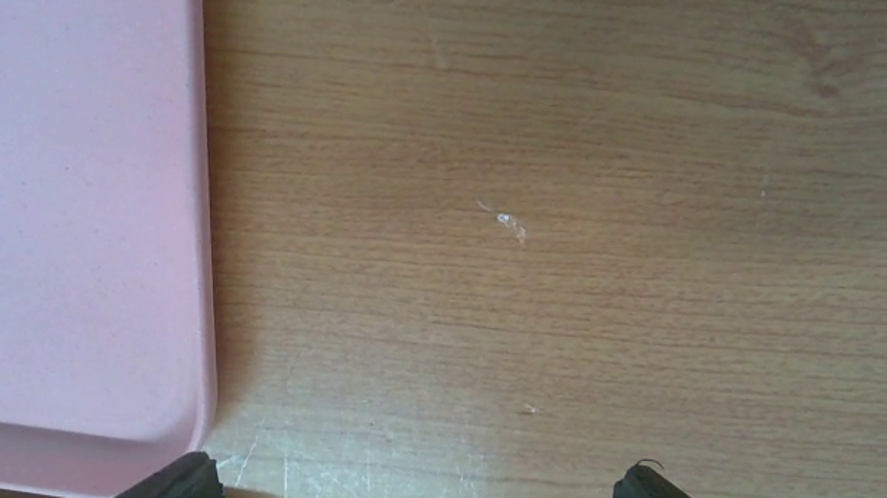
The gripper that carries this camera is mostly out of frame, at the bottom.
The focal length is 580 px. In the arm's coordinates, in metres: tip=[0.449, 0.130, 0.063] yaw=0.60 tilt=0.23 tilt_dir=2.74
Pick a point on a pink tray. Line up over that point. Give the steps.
Pink tray: pixel (77, 325)
Where the gripper would land: (448, 374)
Offset right in the image ≈ -0.098 m
Offset up in the image ≈ 0.009 m
Image right, in the arm's axes = (cos(yaw), sin(yaw)) = (cos(0.60), sin(0.60)) = (0.825, 0.565)
Image up, in the arm's axes = (-sin(yaw), cos(yaw)) = (-0.565, 0.825)
Move = offset right · image right + offset up · image up = -0.098 · (0.825, 0.565) + 0.009 · (-0.565, 0.825) = (-0.086, -0.048) m
Goal = tip + move = (0.449, 0.130) + (-0.086, -0.048) = (0.363, 0.082) m
Length of the move = √((-0.086)² + (-0.048)²) = 0.098 m
Lined up before moving (within 0.02 m)? 0.098 ≥ 0.02, so no
